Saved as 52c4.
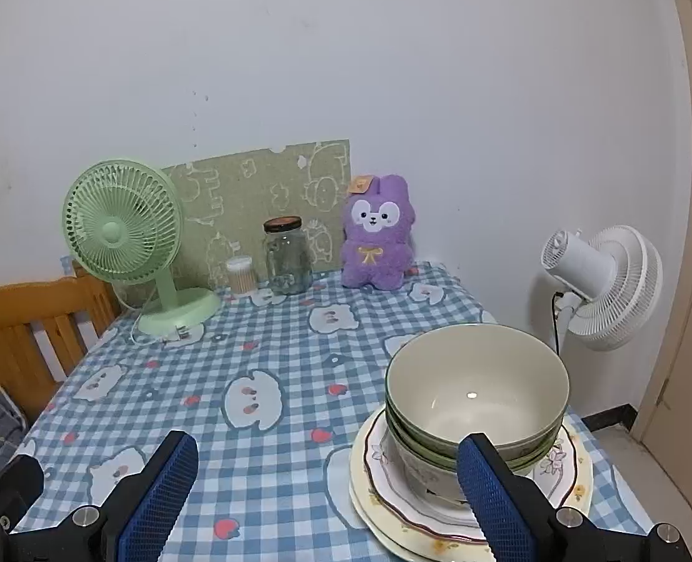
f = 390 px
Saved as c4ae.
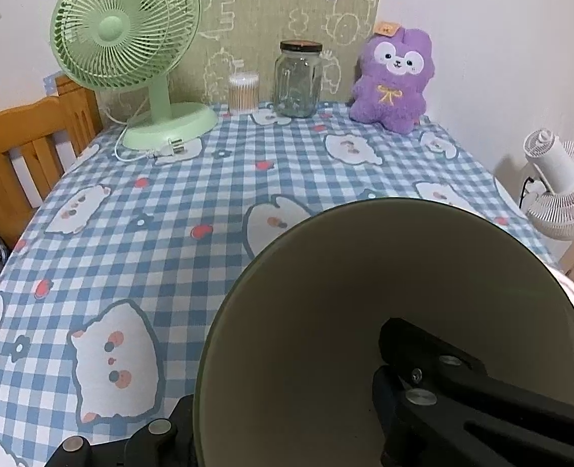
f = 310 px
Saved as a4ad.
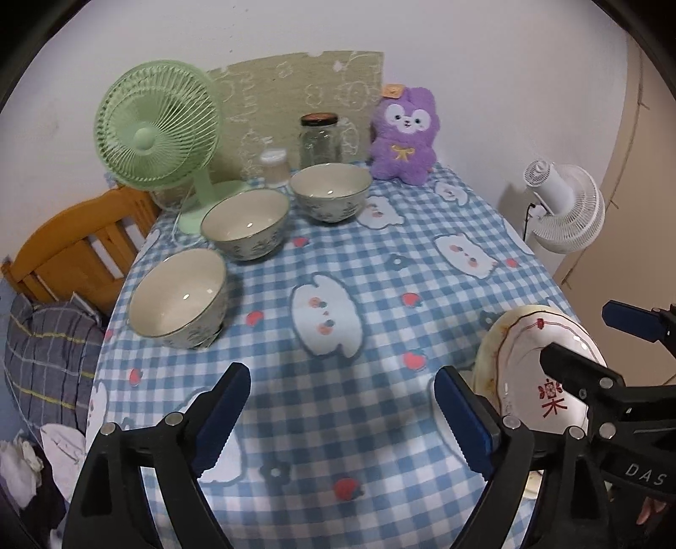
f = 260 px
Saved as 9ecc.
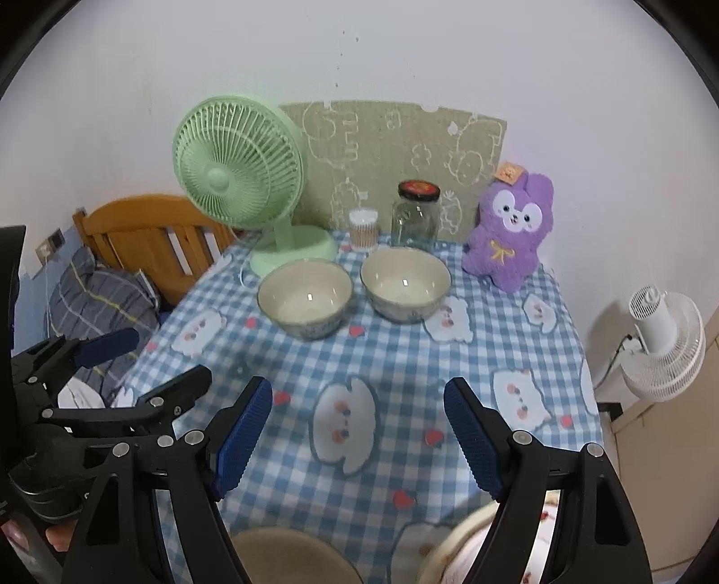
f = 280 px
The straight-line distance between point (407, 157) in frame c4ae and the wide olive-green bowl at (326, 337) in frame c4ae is forty-two centimetres.
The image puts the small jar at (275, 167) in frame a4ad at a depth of forty-six centimetres.
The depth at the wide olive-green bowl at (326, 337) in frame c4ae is eleven centimetres.
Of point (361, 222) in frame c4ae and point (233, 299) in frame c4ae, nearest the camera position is point (233, 299) in frame c4ae.
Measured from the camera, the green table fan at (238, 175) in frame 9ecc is thirty centimetres away.
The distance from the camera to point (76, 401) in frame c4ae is seventeen centimetres.
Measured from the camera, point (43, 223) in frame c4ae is thirty-two centimetres away.
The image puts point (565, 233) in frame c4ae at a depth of fifty-two centimetres.
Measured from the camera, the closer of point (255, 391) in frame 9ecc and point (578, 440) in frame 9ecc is point (255, 391) in frame 9ecc.
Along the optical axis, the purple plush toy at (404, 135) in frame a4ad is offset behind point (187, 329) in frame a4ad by twenty-two centimetres.
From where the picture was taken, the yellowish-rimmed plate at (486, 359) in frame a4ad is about twenty centimetres away.
